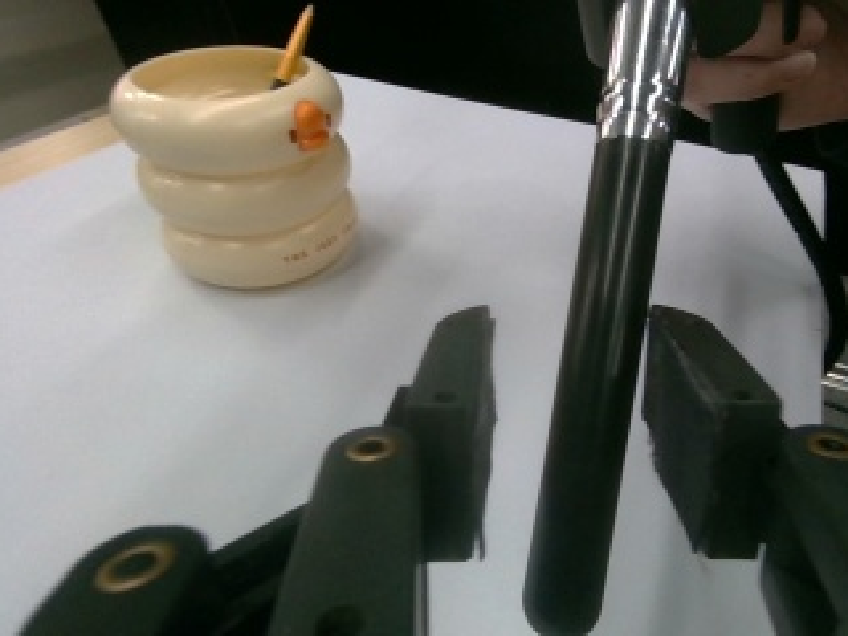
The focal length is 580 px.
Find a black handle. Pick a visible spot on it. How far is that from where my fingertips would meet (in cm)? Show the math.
Where the fingertips would meet: at (562, 356), depth: about 11.4 cm
Black handle: at (602, 332), depth: about 9.1 cm
Ahead = object depth - fingertip depth = 9.1 - 11.4 = -2.3 cm
Right of the fingertips: about 0.4 cm
Down from the fingertips: about -0.5 cm
Total distance = sqrt(ahead^2 + right^2 + down^2) = sqrt((-2.3)^2 + 0.4^2 + (-0.5)^2) = 2.4 cm
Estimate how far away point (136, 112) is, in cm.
24.5
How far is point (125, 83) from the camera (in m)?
0.254
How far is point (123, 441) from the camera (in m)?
0.227
